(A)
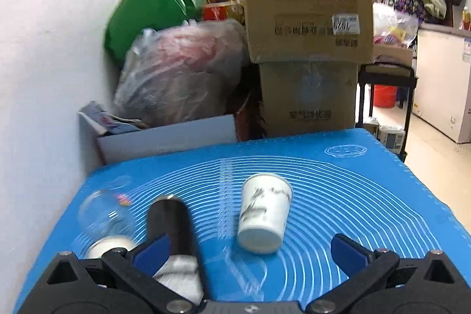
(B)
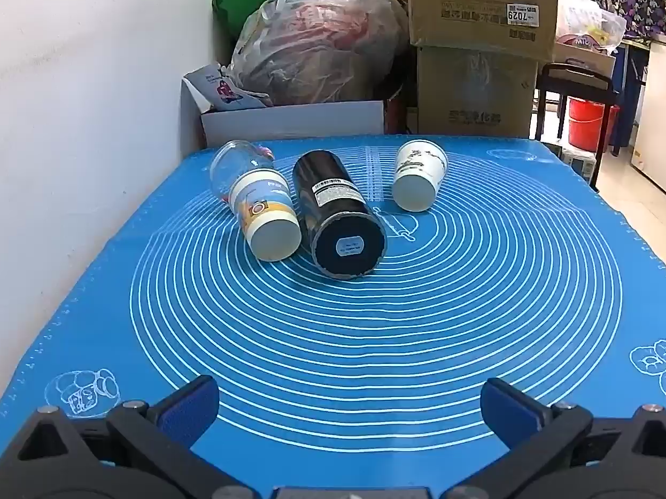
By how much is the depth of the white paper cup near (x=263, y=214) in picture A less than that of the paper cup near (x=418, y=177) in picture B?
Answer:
166 millimeters
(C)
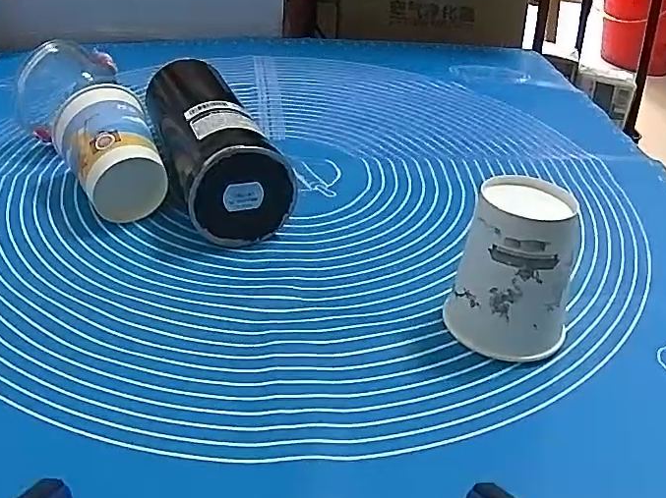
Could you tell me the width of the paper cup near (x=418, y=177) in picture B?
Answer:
about 57 millimeters
